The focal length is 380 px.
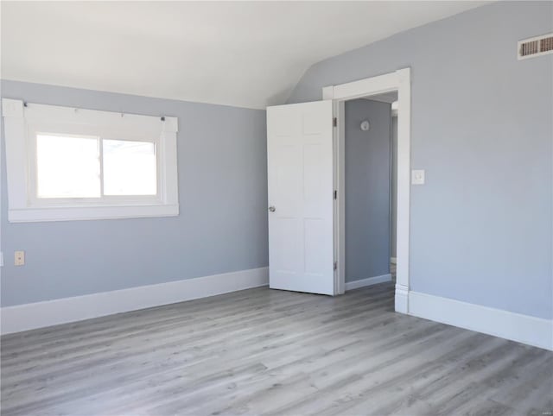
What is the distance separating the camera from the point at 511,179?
277cm

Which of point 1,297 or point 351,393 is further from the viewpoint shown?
point 1,297

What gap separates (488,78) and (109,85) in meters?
3.13

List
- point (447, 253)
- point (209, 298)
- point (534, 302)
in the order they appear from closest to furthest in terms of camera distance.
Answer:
1. point (534, 302)
2. point (447, 253)
3. point (209, 298)

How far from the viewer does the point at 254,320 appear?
3.32 meters

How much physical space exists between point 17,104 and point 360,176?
10.9 feet

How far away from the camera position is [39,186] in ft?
10.6

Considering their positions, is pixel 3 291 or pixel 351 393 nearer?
pixel 351 393

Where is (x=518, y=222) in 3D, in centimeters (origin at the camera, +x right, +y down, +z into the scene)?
(173, 10, 274)

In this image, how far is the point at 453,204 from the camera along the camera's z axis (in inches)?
122

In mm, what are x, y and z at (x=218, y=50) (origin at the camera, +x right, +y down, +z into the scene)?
(-530, -1433, 3494)

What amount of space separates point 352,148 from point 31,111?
10.1 ft

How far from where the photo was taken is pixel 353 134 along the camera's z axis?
4273mm

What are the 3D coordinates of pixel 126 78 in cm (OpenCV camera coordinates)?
(-134, -115, 343)

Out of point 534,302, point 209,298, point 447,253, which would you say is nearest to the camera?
point 534,302

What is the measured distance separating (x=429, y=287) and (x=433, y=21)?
87.4 inches

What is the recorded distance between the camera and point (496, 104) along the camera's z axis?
2834 mm

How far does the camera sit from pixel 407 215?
3398 mm

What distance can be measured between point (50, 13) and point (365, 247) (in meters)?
3.63

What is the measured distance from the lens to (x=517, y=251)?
9.04ft

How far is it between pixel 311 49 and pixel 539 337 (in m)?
3.03

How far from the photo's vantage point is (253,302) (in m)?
3.85

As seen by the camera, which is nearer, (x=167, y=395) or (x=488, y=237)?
(x=167, y=395)
